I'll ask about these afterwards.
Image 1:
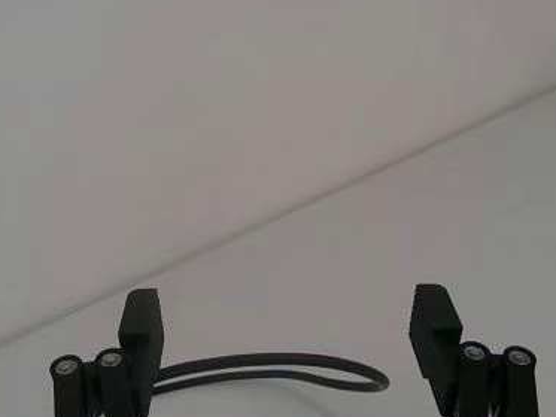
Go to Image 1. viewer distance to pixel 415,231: 457 mm
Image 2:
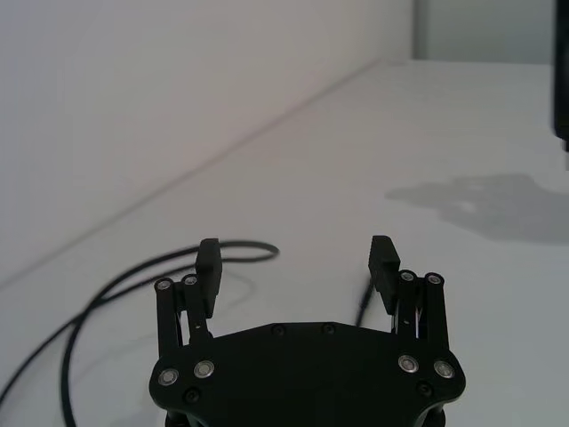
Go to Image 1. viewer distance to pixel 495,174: 501 mm
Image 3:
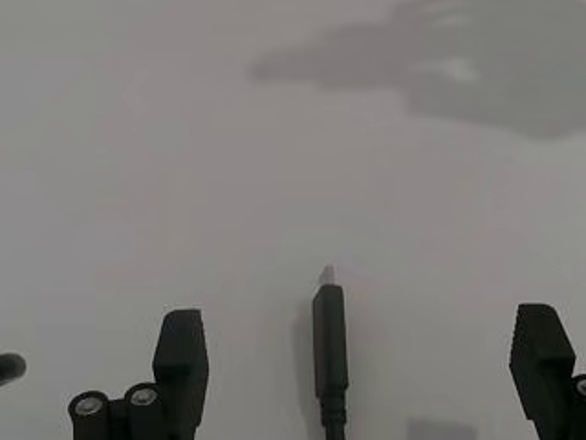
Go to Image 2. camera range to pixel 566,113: 252 mm
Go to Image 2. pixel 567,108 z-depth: 251 mm
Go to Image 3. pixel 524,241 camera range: 213 mm
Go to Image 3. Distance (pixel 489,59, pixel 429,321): 118 mm
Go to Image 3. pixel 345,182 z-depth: 232 mm
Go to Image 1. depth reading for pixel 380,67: 552 mm
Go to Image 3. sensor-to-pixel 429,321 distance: 197 mm
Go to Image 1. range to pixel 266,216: 555 mm
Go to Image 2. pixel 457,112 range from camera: 458 mm
